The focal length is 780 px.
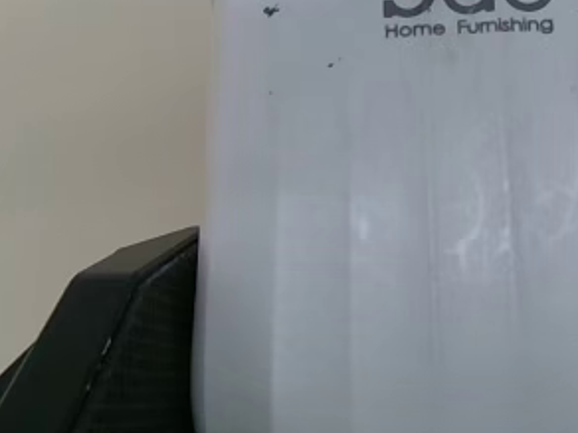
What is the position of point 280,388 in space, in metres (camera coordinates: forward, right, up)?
(0.075, -0.001, -0.016)

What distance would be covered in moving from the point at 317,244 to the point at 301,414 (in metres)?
0.017

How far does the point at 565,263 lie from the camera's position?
0.072m

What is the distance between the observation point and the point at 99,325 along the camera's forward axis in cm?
7.7

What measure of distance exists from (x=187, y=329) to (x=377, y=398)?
0.028 metres

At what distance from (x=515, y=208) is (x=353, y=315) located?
19 millimetres

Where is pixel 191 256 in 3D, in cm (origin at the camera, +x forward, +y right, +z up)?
(9.5, -1.1, -0.5)

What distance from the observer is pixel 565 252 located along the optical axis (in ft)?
0.239

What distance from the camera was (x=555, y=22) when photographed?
8.3 centimetres

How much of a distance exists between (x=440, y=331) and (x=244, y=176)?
2.7 centimetres

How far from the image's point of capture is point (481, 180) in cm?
7.7

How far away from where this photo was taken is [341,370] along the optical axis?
74 mm

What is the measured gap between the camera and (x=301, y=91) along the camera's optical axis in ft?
0.283

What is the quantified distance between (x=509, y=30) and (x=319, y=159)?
0.026 metres

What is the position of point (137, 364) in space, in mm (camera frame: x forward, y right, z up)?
(79, -15, -15)

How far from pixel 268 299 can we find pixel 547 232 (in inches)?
1.12

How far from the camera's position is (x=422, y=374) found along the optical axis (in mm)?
72

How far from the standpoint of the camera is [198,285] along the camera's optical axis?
0.086 meters
